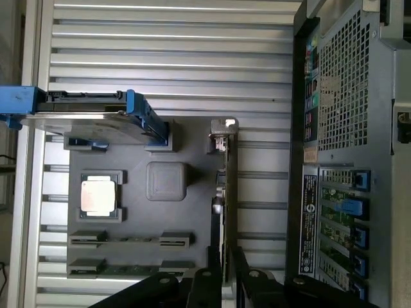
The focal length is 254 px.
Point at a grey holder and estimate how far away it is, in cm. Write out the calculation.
Position in the image: (166, 179)
Endpoints: (146, 181), (187, 181)
Size in pixels = 187 − 146 = 41 px
Real size ≈ 2.9 cm
Distance from the camera = focal length × real size / size in pixels = 254 × 2.9 / 41 = 18.0 cm
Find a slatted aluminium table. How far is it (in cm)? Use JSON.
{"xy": [174, 58], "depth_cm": 33.2}
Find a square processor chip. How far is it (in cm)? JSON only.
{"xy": [98, 195], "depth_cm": 30.2}
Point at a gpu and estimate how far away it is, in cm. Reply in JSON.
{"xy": [227, 186], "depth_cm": 24.8}
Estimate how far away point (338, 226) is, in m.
0.257
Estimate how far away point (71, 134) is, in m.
0.259
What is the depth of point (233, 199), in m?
0.316
